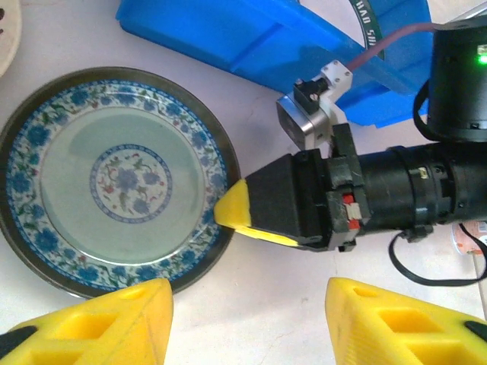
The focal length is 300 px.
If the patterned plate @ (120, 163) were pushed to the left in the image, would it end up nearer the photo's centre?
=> no
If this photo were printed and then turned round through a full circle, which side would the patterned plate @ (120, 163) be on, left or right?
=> left
